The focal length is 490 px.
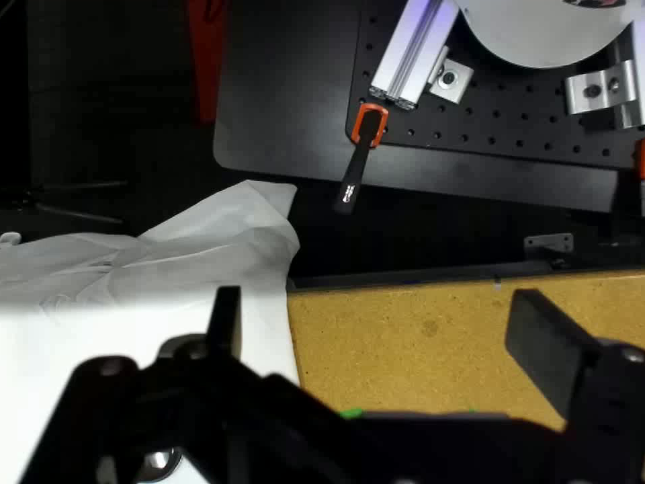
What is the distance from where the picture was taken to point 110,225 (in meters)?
1.43

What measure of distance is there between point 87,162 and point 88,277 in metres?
0.88

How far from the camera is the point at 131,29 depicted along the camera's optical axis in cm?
138.9

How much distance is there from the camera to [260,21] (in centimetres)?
52.6

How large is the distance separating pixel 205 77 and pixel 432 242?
2.550 ft

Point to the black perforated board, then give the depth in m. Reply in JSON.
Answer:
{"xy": [501, 128], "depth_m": 0.500}

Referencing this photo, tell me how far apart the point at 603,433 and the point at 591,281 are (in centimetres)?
56.4

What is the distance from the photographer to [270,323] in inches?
24.48

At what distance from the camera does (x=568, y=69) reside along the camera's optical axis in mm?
488

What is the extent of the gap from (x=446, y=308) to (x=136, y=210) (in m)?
1.10

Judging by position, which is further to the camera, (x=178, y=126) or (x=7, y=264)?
(x=178, y=126)

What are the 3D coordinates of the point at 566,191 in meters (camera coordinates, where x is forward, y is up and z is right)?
(0.512, 0.051, 0.242)

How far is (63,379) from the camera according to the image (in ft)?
2.11

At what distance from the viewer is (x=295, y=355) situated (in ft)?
2.06

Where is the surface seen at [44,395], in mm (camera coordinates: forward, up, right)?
(648, -210, -380)

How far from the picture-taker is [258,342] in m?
0.62

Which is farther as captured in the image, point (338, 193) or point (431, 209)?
point (431, 209)

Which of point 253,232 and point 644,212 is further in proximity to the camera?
point 253,232
